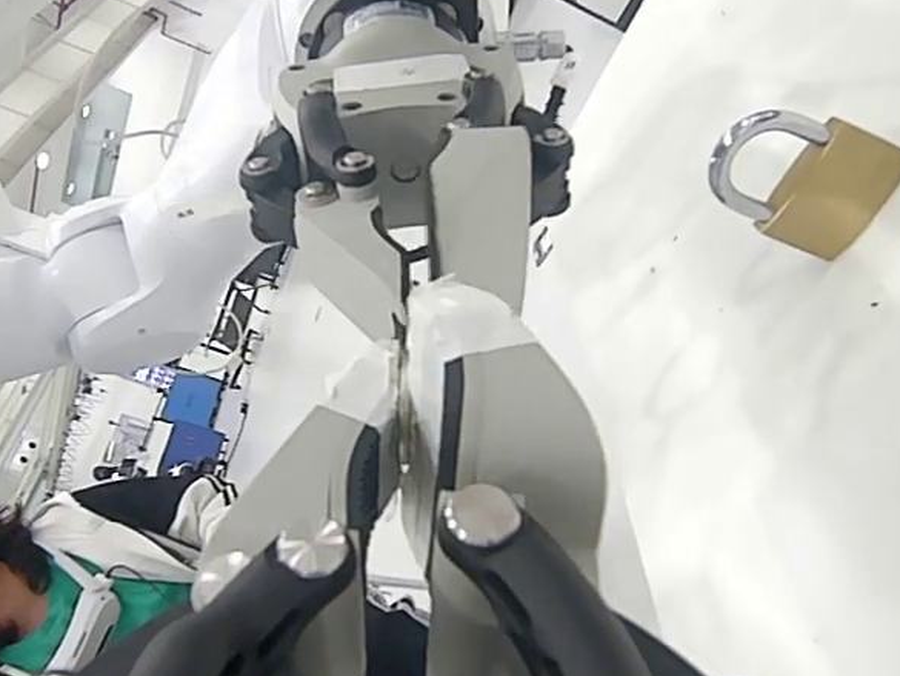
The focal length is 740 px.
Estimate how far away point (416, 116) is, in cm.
20.2
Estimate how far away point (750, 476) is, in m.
0.277
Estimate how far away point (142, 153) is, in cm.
604.6
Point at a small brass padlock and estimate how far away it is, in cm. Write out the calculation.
Location: (842, 173)
Opposite edges: (772, 238), (831, 119)
Apparent size = √((831 - 772)² + (238 - 119)²) = 133 px
Real size ≈ 4.4 cm
Depth = focal length · real size / apparent size = 740 · 4.4 / 133 = 24.5 cm
